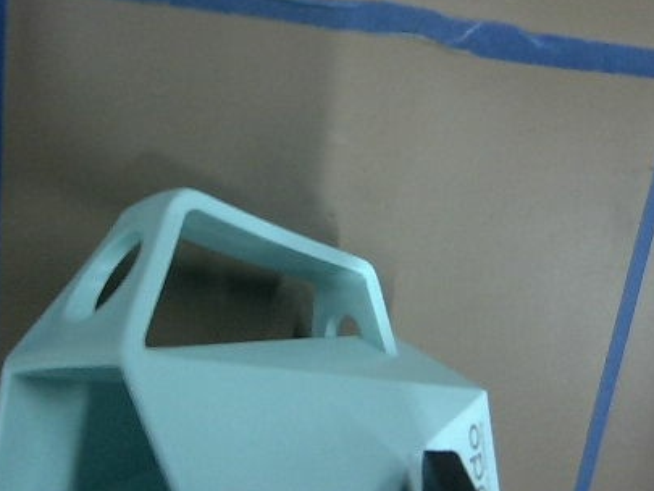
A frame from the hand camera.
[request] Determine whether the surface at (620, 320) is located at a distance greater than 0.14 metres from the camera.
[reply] yes
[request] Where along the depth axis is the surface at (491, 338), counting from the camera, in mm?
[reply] about 269 millimetres
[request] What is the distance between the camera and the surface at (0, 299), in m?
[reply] about 0.172 metres
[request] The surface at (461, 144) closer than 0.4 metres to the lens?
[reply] yes
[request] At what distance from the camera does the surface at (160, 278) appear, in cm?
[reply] about 15.7 centimetres
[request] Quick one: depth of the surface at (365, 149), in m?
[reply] about 0.216 metres
